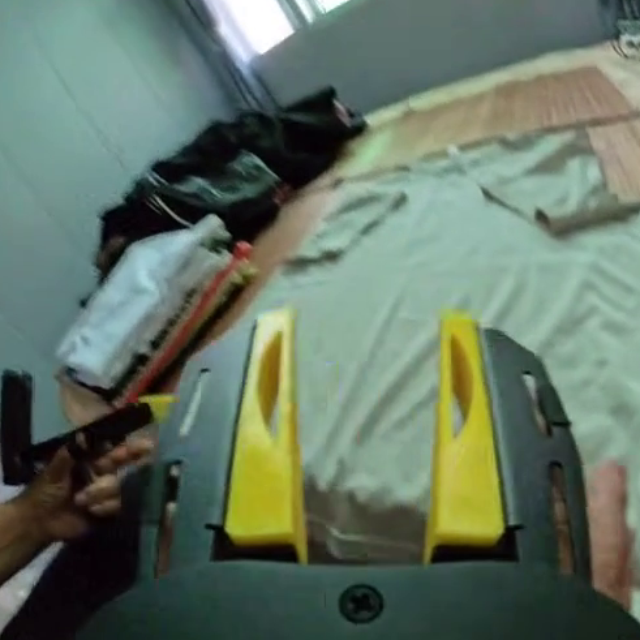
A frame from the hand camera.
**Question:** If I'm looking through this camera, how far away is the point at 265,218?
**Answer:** 42.0 inches

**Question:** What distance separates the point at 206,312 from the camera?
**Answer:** 29.2 inches

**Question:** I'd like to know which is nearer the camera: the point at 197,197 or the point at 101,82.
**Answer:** The point at 197,197

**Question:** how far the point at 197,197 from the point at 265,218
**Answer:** 8.9 inches

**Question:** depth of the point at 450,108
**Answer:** 43.0 inches

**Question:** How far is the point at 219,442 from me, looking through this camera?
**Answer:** 3.0 inches

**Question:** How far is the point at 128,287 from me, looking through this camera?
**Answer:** 29.5 inches

